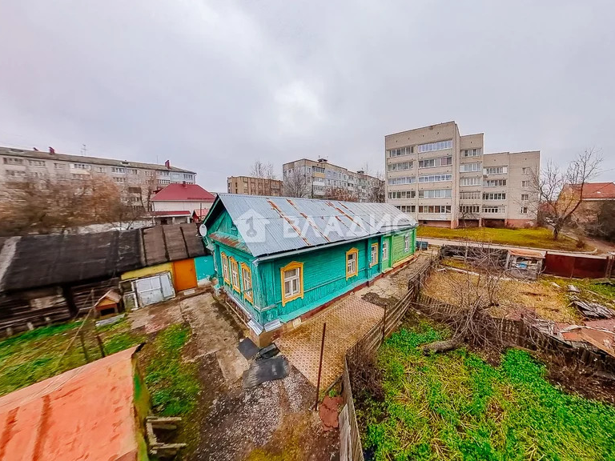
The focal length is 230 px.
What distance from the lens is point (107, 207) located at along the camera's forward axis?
2201cm

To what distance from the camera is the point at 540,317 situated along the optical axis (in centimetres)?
834

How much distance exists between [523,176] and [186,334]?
137 feet

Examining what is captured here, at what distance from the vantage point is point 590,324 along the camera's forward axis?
299 inches

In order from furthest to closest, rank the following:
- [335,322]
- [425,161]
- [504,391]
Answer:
[425,161] → [335,322] → [504,391]

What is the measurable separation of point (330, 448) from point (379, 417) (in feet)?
4.38

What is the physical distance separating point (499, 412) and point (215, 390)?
23.2 feet

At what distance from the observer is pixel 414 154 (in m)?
31.4

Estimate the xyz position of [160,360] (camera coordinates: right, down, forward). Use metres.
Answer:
(-4.46, 4.07, 7.66)

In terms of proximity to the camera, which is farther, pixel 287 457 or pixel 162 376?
pixel 162 376

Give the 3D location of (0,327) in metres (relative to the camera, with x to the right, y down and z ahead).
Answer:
(-11.26, 3.63, 9.77)

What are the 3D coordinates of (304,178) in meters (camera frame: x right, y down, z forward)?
(0.18, -10.11, 44.04)

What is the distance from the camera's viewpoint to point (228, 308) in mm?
10559

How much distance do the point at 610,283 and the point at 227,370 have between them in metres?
19.0

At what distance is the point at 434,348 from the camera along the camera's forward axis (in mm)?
6926

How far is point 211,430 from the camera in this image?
5.31 m

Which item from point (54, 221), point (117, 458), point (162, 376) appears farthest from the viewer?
point (54, 221)

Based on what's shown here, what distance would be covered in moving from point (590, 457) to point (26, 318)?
17508 millimetres

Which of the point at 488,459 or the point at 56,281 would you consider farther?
the point at 56,281

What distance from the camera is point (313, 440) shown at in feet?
15.8

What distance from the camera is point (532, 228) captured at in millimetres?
28543

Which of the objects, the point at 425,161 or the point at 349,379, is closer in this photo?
the point at 349,379

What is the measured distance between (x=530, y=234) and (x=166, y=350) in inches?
1343
